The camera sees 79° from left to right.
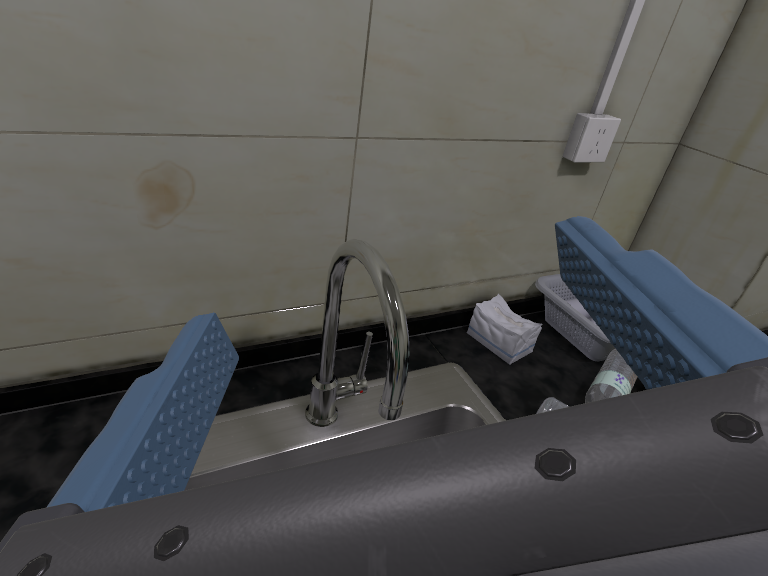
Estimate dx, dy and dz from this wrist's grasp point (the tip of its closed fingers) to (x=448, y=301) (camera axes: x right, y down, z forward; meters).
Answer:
(0.137, 0.027, 0.846)

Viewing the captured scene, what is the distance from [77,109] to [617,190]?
3.305 ft

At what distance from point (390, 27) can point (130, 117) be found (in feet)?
1.18

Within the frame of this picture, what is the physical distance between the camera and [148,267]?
678mm

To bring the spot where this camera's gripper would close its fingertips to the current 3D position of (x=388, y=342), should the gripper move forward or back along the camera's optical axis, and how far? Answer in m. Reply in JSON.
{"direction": "forward", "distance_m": 0.325}

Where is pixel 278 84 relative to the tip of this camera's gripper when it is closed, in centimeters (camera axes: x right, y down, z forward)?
(-14.1, -27.2, 46.7)

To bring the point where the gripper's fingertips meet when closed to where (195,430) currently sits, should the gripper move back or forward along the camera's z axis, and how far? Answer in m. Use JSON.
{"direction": "back", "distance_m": 0.027}

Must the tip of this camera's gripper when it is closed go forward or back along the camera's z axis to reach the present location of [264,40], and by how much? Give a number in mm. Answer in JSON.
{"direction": "forward", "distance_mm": 432}

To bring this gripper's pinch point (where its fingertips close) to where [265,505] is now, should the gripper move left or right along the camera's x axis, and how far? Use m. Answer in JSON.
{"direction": "left", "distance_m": 0.017}

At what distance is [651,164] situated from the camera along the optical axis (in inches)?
41.05

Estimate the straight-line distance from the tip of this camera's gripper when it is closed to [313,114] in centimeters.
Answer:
57.4

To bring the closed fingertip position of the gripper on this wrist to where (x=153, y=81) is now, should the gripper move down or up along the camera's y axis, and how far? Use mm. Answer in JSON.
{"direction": "up", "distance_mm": 249}

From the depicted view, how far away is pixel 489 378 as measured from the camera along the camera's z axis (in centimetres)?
90.8

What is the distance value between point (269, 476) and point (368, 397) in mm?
768

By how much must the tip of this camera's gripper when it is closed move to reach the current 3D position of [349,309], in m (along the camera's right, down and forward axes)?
(-0.066, 0.039, 0.737)

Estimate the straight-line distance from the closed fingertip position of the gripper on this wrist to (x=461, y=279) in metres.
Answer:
0.84

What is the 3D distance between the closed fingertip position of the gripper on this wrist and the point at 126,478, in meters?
0.09

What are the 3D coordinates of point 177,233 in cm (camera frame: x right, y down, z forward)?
(-29.6, -7.8, 66.9)

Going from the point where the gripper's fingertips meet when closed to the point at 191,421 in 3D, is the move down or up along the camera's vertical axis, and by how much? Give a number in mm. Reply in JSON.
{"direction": "down", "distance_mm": 33}

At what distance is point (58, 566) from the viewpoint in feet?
0.21
